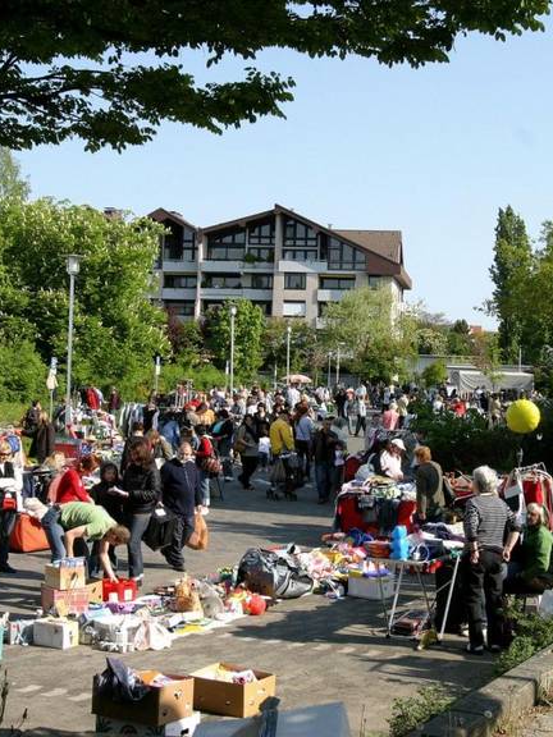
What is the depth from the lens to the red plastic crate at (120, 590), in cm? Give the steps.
Opposite edges: (102, 591), (138, 590)
Physical span across the view ≈ 38.2 cm
Span in the image = √((138 - 102)² + (591 - 590)²) = 36 px
Focal length ≈ 1050 px
Distance from the camera = focal length · physical span / span in the image = 1050 · 38.2 / 36 = 1114.2 cm
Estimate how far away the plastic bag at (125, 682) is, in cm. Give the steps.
Opposite edges: (105, 661), (147, 694)
Physical span across the view ≈ 34.5 cm
Span in the image = √((147 - 105)² + (694 - 661)²) = 53 px
Distance from the camera = focal length · physical span / span in the image = 1050 · 34.5 / 53 = 683.5 cm
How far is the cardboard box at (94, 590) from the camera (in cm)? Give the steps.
Opposite edges: (94, 580), (96, 604)
Physical span across the view ≈ 24.4 cm
Span in the image = √((96 - 94)² + (604 - 580)²) = 24 px
Distance from the camera = focal length · physical span / span in the image = 1050 · 24.4 / 24 = 1067.5 cm
